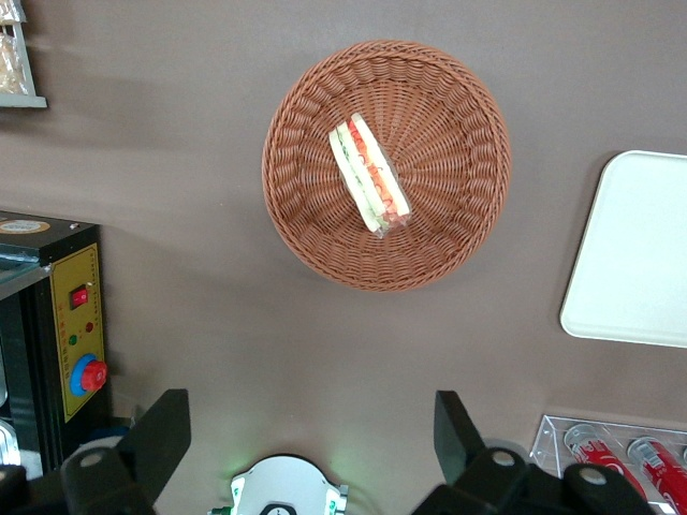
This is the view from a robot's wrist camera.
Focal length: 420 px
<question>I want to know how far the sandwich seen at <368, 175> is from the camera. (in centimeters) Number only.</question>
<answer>45.8</answer>
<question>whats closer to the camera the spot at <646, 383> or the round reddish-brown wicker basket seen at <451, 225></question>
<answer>round reddish-brown wicker basket seen at <451, 225></answer>
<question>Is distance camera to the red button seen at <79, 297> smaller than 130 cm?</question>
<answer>Yes.</answer>
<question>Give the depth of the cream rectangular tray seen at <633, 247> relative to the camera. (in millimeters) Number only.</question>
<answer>567</answer>
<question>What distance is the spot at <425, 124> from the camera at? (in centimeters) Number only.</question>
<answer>50.7</answer>
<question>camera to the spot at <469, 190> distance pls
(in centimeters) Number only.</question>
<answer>53.1</answer>
